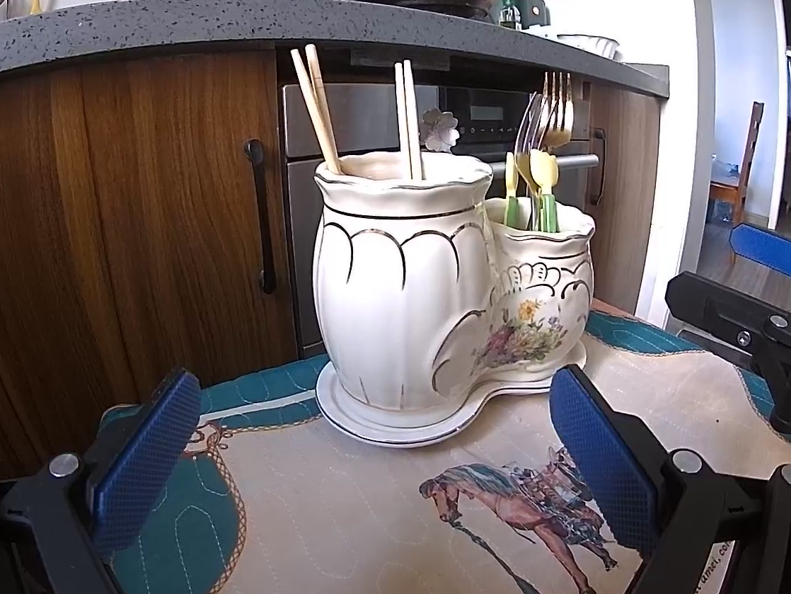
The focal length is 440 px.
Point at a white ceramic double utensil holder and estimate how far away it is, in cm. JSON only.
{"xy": [445, 307], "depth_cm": 18.6}
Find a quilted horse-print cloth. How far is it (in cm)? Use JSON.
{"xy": [303, 566], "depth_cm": 15.5}
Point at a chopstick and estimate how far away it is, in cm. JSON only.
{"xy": [319, 119], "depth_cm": 19.8}
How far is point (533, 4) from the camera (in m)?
1.04
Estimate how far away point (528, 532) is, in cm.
16.6
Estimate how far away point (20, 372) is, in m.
0.31
